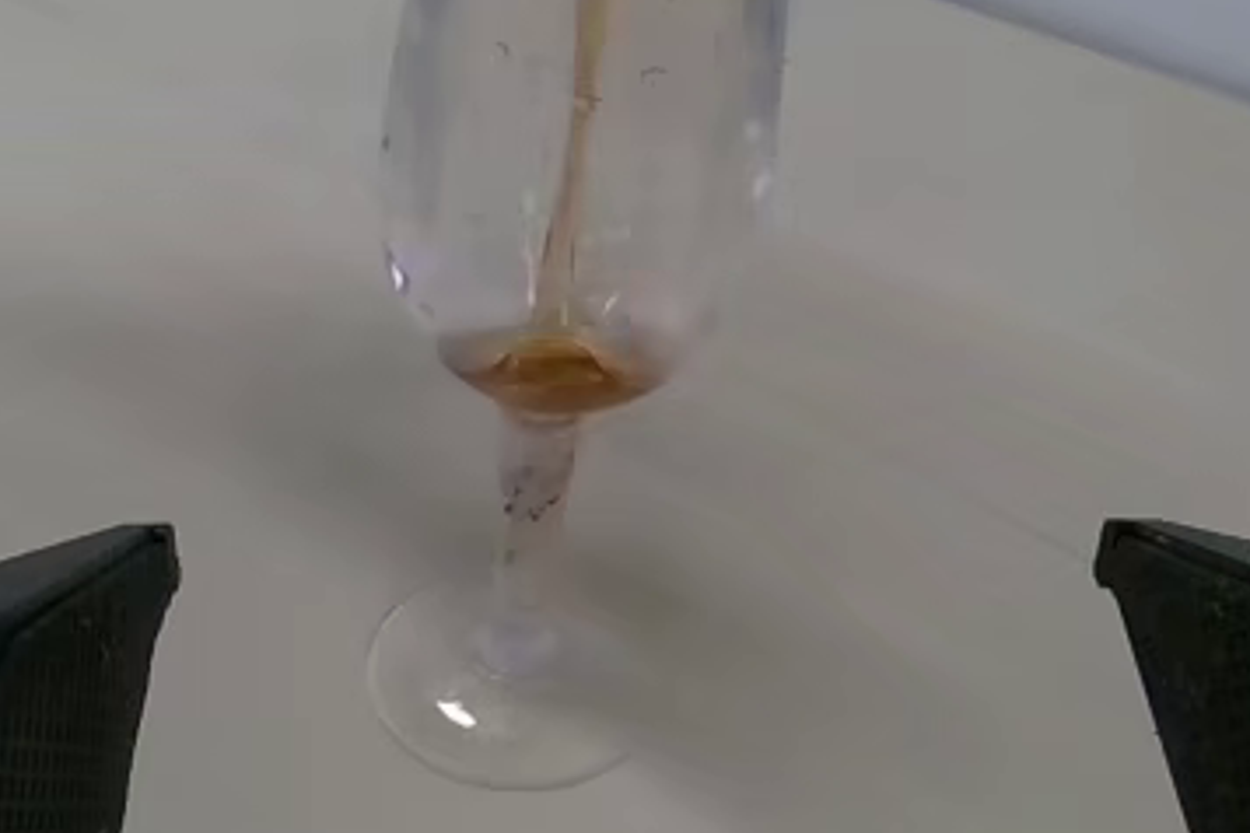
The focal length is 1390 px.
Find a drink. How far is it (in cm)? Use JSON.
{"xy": [544, 376], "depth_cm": 24.8}
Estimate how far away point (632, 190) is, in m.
0.227
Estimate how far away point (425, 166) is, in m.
0.234
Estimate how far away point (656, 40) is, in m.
0.213
